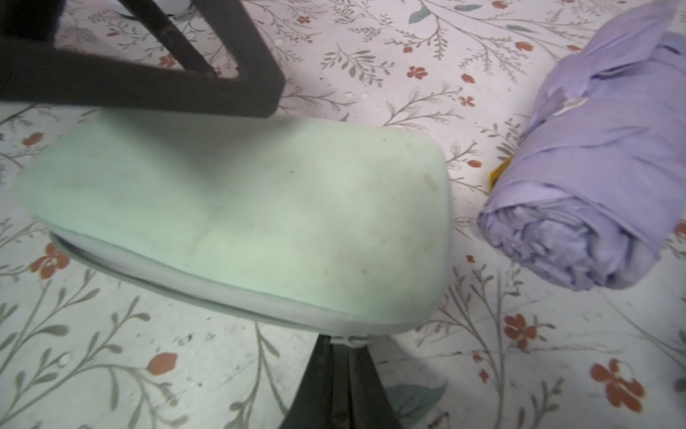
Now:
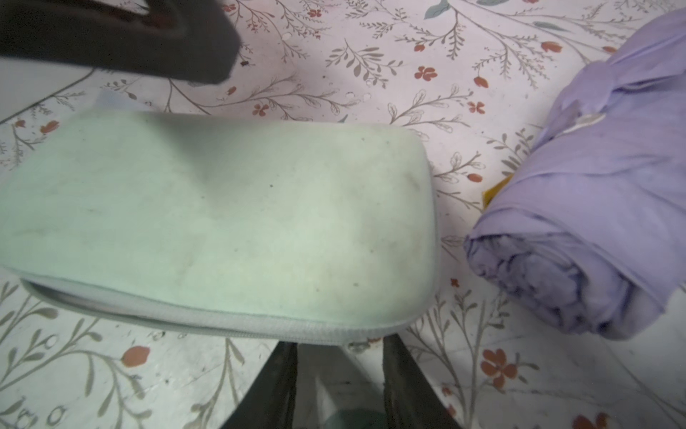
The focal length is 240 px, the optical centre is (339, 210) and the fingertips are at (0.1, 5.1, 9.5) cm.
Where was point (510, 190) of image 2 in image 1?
[517, 167]
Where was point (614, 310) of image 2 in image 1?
[619, 262]
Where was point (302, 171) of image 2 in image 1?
[321, 163]
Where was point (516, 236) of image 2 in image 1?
[530, 205]
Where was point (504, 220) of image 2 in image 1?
[517, 192]
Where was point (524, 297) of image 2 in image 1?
[538, 262]
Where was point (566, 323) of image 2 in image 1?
[578, 280]
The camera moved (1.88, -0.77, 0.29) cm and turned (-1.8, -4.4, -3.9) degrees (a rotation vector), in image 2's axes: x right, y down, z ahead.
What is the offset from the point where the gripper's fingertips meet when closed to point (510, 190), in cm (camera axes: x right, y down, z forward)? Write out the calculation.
In image 1: (517, 167)
Lens distortion: small
Corrected for the turn = (517, 167) rotated by (1.8, 4.4, 3.9) degrees = (552, 170)
Parallax in x = 552 − 510 = 42 px
Pixels from centre = 552 − 339 = 213 px
Depth = (focal length × move right − pixels from centre × move ahead) ÷ parallax = (240 × 1.88 − 213 × 0.29) ÷ 42 = (451.2 − 61.77) ÷ 42 = 389.43 ÷ 42 = 9.3 cm
Right of the camera = (x − centre x) × depth ÷ focal length = (510 − 339) × 9.3 ÷ 240 = 6.6 cm
Down from the camera = (y − centre y) × depth ÷ focal length = (190 − 210) × 9.3 ÷ 240 = -0.8 cm
From the fingertips = (right, down, depth) − fingertips = (6.6, -0.8, 9.3) − (0.1, 5.1, 9.5) = (6.5, -5.9, -0.2) cm
If I closed now, would that point be between the fingertips? no
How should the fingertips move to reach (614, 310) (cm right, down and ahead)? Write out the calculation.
In image 1: (619, 262)
Lens distortion: small
Corrected for the turn = (619, 262) rotated by (1.8, 4.4, 3.9) degrees = (660, 280)
Parallax in x = 660 − 614 = 46 px
Pixels from centre = 660 − 339 = 321 px
Depth = (focal length × move right − pixels from centre × move ahead) ÷ parallax = (240 × 1.88 − 321 × 0.29) ÷ 46 = (451.2 − 93.09) ÷ 46 = 358.11 ÷ 46 = 7.8 cm
Right of the camera = (x − centre x) × depth ÷ focal length = (614 − 339) × 7.8 ÷ 240 = 8.9 cm
Down from the camera = (y − centre y) × depth ÷ focal length = (310 − 210) × 7.8 ÷ 240 = 3.2 cm
From the fingertips = (right, down, depth) − fingertips = (8.9, 3.2, 7.8) − (0.1, 5.1, 9.5) = (8.8, -1.9, -1.7) cm
If I closed now, would that point be between the fingertips? no
